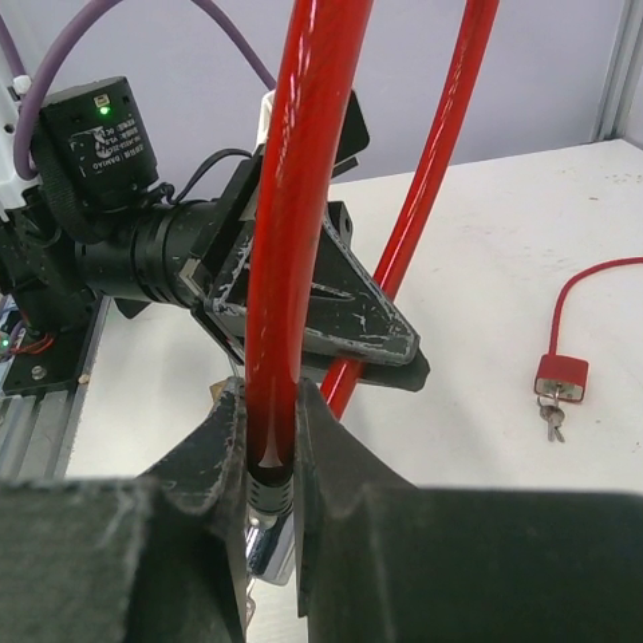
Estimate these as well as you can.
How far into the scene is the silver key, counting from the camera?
14.8 in.

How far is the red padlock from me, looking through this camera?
I'd say 15.1 in.

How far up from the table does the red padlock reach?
Its top is 0.8 in up.

